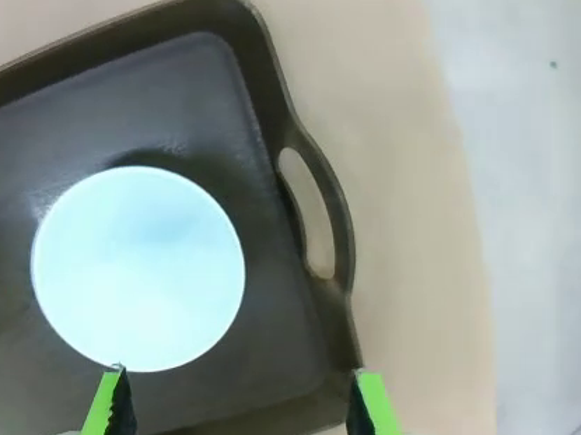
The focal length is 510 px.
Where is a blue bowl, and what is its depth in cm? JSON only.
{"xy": [137, 269], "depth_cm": 27.3}
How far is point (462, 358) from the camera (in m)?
0.351
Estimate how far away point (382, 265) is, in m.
0.330
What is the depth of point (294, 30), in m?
0.288
